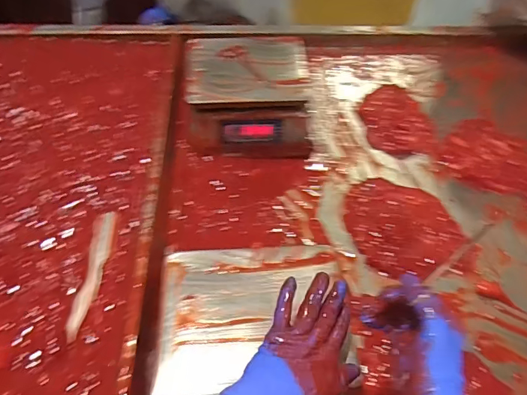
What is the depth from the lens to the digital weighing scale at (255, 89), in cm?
85.3
